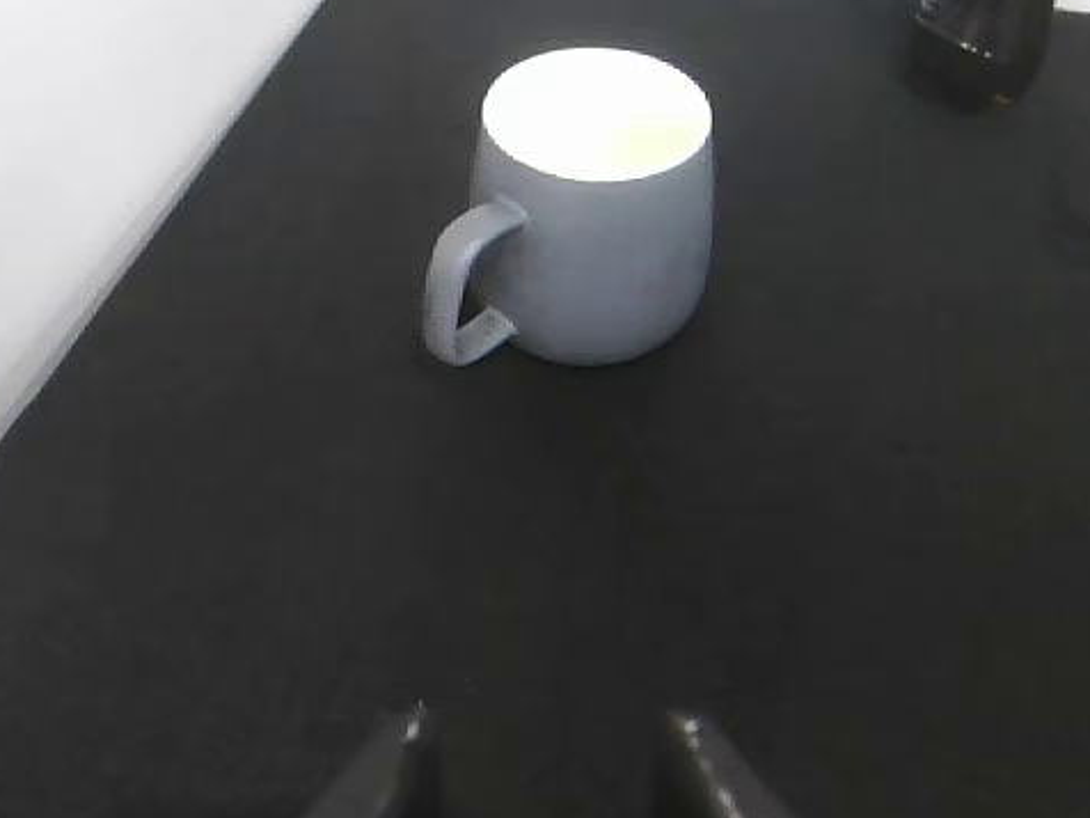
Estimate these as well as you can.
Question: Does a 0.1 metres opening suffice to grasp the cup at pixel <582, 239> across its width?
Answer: Yes.

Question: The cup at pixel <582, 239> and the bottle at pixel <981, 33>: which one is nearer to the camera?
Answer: The cup is the nearer one.

